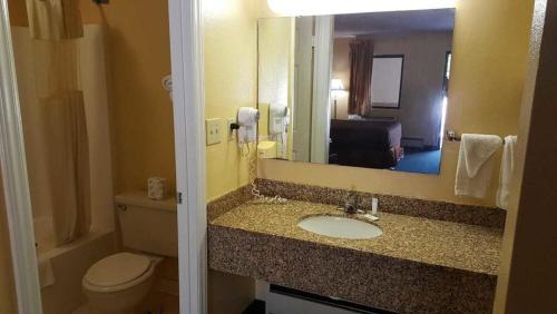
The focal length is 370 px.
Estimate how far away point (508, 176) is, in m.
1.396
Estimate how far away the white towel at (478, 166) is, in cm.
150.4
